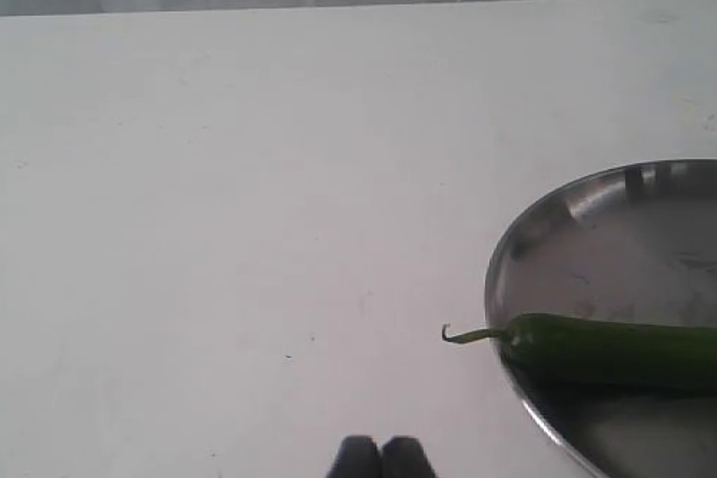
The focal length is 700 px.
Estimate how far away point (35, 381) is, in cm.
30.2
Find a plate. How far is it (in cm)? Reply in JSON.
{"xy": [674, 242], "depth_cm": 37.3}
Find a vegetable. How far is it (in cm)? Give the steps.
Pixel: (555, 347)
Endpoints: (616, 384), (621, 323)
Size in the image = sqrt((621 - 616)^2 + (384 - 323)^2) = 61 px
Actual size: about 2.6 cm
Distance = focal length * actual size / size in the image = 700 * 2.6 / 61 = 29.8 cm
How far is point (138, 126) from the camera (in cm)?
49.2
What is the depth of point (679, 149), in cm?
45.8
